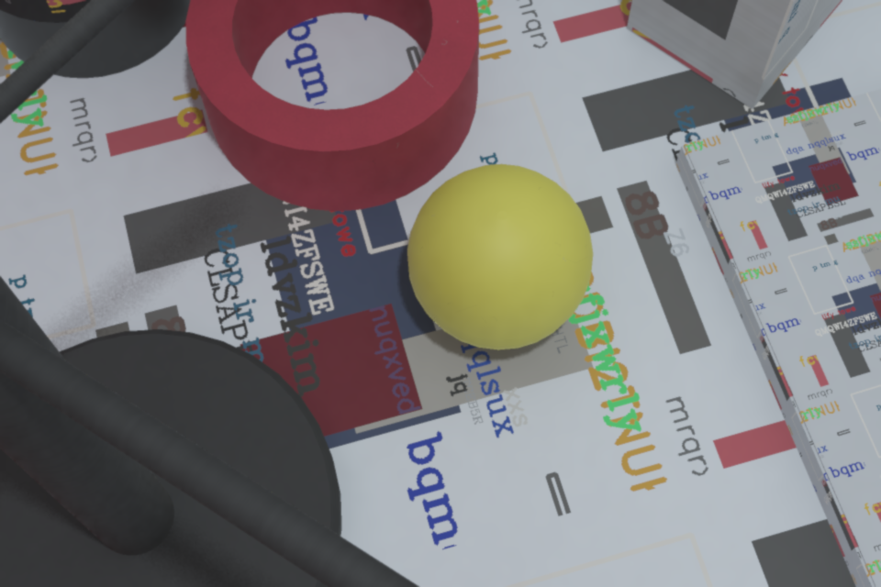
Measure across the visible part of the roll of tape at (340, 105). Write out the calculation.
Physical size ~ 10.5 cm
Edges: (204, 105), (475, 105)
Size in the image = 475 - 204 = 271 px
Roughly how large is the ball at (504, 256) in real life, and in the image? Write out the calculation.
Physical size ~ 6.5 cm
Edges: (407, 256), (592, 256)
Size in the image = 592 - 407 = 185 px
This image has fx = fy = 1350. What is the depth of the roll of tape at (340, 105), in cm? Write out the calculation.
Depth = focal length * physical size / size in the image = 1350 * 10.5 / 271 = 52.3 cm
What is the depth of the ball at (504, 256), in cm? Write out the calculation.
Depth = focal length * physical size / size in the image = 1350 * 6.5 / 185 = 47.4 cm
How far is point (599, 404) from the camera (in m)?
0.500
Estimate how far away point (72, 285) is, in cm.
52.2
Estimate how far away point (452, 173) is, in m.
0.539
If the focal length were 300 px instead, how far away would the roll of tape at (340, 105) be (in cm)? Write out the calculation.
Depth = focal length * physical size / size in the image = 300 * 10.5 / 271 = 11.6 cm
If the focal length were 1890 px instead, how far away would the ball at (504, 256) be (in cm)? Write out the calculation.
Depth = focal length * physical size / size in the image = 1890 * 6.5 / 185 = 66.4 cm
